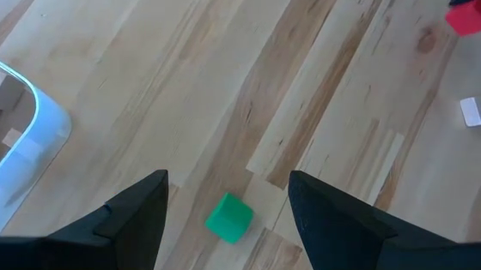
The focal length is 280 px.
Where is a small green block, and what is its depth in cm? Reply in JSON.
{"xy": [229, 217], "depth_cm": 25.3}
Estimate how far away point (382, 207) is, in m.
0.281
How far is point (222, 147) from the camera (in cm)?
27.6
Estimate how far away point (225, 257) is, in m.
0.265
